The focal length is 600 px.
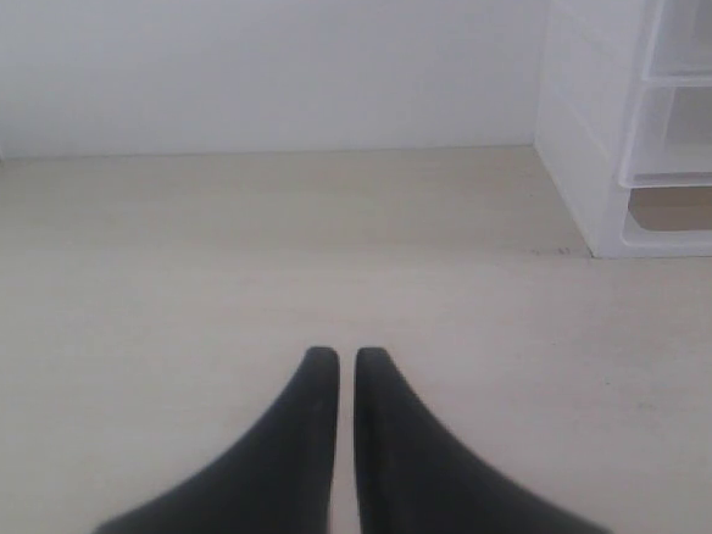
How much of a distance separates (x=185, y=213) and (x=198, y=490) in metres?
0.461

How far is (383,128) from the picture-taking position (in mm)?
582

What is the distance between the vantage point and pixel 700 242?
16.24 inches

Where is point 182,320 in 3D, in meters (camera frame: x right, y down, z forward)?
(-0.113, 0.034, 0.392)

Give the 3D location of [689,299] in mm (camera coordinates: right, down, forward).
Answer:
(206, 20, 376)

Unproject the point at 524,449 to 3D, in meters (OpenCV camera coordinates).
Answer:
(0.080, 0.087, 0.291)

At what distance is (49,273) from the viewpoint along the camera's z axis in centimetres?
44.9

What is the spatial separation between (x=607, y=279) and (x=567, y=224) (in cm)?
7.2

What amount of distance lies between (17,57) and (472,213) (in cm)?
43.6

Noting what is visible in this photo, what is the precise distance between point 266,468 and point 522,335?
30.6 centimetres

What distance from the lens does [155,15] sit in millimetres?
528

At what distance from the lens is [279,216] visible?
1.635 feet

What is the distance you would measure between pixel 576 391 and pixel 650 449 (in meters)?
0.044

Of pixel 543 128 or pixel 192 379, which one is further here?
pixel 543 128

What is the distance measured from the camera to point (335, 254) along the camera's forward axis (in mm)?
446

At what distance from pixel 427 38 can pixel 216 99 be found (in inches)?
8.07

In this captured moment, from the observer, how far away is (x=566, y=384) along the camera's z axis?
0.325 meters

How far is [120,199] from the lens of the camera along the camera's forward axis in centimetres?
53.7

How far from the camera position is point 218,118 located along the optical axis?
0.580m

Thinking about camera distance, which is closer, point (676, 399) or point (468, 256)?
point (676, 399)

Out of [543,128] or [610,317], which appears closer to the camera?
[610,317]
